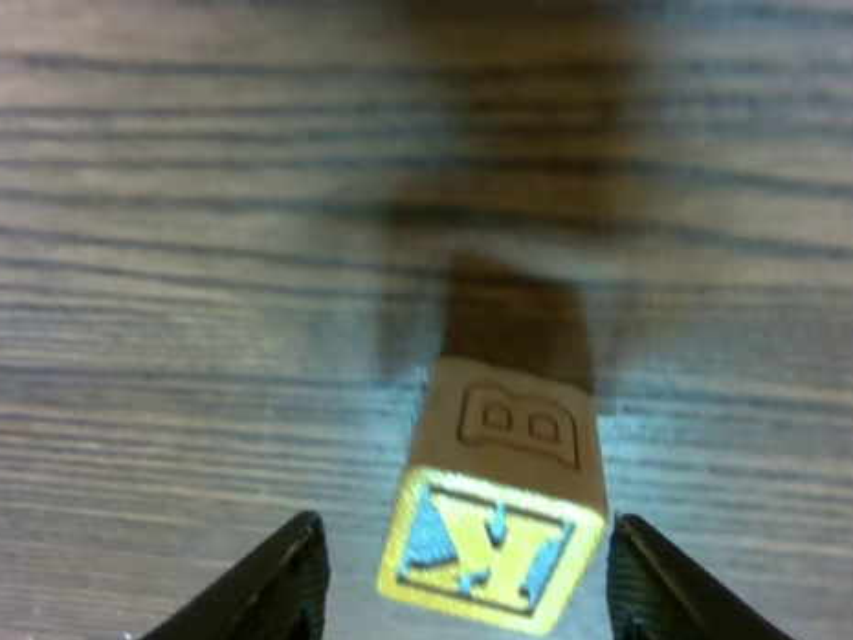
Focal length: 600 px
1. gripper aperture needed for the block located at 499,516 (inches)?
1.2 in
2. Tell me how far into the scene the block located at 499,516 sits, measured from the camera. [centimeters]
8.6 cm
